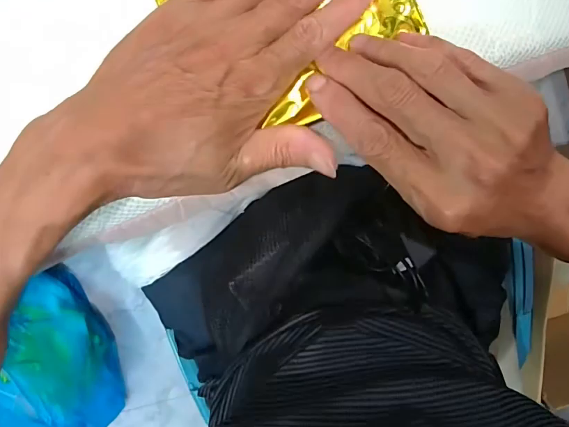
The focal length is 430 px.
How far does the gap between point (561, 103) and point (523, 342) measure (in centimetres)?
55.9

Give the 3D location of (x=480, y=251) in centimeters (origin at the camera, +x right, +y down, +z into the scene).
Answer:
(22.0, 4.0, 44.3)

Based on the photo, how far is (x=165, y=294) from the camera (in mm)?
459

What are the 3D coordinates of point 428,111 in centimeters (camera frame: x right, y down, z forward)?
(6.4, -4.6, 18.0)

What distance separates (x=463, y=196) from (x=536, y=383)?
23.43 inches

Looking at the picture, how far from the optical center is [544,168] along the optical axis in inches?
7.41

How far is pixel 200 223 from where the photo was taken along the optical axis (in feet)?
1.438

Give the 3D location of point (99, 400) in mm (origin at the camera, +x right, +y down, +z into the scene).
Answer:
(-435, 436, 876)

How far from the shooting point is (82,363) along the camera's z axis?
33.11 inches

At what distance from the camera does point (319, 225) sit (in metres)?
0.412

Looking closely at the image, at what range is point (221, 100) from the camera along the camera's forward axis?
197 mm

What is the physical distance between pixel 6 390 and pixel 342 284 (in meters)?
0.908

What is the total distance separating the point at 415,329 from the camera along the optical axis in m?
0.346

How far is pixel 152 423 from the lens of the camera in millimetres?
1004

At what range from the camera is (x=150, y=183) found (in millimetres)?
202
